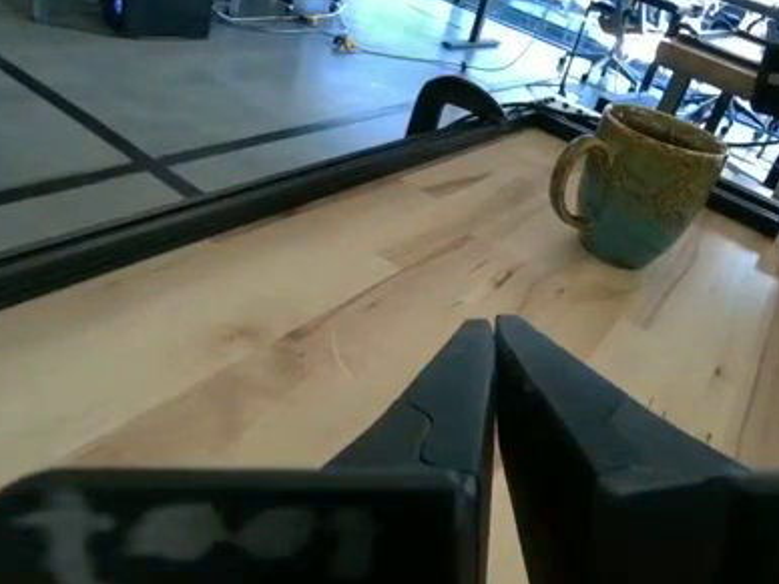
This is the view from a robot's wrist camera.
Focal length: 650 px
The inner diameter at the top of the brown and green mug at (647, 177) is 9 centimeters.
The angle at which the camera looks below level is 35 deg.
